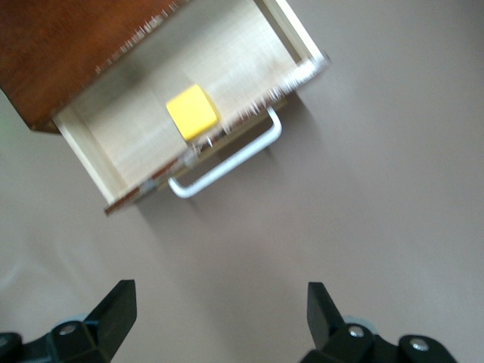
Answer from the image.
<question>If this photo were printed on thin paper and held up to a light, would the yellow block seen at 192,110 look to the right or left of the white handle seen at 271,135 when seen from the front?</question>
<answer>left</answer>
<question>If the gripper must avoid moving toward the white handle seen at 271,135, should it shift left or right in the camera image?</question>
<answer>left</answer>
